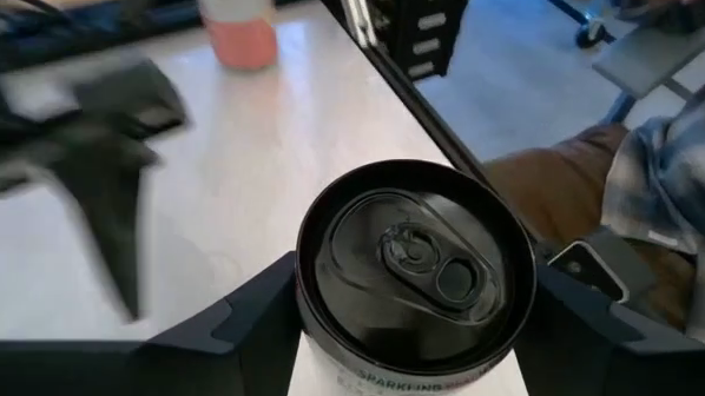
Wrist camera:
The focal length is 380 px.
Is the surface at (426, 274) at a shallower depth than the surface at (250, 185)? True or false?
true
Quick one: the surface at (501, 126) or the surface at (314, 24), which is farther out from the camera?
the surface at (501, 126)
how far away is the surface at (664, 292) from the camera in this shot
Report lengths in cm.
37.9 cm
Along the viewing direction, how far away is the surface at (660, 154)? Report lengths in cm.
41.9 cm
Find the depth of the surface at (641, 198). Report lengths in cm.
41.9 cm
